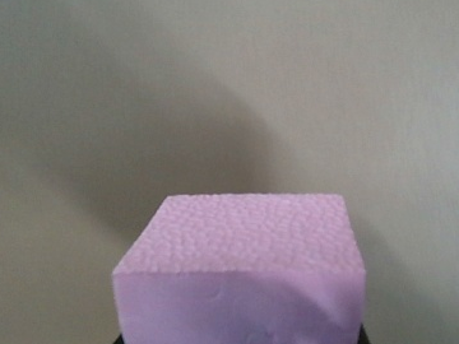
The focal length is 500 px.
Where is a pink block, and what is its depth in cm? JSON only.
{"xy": [241, 288], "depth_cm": 11.5}
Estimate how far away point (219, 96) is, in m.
0.222
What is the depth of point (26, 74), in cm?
22.3
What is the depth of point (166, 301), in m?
0.116
